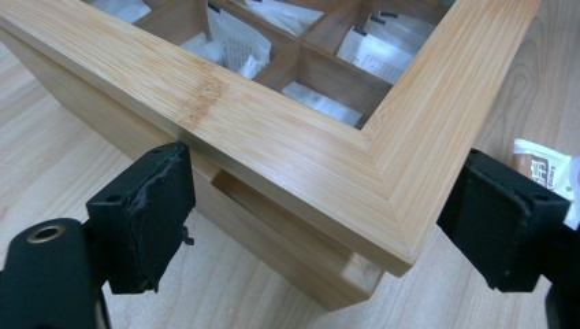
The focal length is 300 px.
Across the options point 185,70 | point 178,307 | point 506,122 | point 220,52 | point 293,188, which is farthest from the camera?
point 506,122

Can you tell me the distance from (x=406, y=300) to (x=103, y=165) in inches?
7.80

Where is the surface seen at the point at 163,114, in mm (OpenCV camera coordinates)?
(-37, -15, 86)

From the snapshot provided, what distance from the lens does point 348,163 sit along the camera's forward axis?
0.074m

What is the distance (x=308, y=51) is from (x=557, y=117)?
213mm

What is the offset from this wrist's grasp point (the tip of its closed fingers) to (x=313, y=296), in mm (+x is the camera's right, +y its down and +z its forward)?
(2, 62, 33)

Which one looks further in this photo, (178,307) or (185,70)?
(178,307)

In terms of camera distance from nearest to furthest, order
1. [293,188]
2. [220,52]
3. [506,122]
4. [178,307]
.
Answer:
[293,188], [178,307], [220,52], [506,122]

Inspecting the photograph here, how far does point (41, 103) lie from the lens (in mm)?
211

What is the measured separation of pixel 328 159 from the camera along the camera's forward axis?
7.5cm

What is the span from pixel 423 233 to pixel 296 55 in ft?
0.350

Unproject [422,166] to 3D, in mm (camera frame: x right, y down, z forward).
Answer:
(33, 0, 74)

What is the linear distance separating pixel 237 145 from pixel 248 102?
0.015 meters

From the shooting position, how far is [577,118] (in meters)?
0.225

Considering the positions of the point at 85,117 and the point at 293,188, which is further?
the point at 85,117

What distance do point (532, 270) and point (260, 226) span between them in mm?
73

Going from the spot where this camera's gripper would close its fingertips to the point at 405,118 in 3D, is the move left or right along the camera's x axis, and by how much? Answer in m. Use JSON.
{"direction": "right", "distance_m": 0.022}

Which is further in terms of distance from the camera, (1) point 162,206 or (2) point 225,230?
(2) point 225,230

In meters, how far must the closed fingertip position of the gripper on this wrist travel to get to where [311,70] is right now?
0.061

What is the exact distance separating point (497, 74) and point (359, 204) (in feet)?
0.206

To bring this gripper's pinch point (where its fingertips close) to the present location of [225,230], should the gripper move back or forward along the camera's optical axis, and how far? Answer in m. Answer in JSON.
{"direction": "forward", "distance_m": 0.054}

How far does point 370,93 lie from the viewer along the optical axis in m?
0.139

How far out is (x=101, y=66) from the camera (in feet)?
0.317

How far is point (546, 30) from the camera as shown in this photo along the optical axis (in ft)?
0.908

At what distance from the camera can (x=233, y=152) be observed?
0.078 m

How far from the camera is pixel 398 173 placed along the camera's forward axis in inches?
2.85

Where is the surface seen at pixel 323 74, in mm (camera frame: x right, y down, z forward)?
(16, -44, 146)
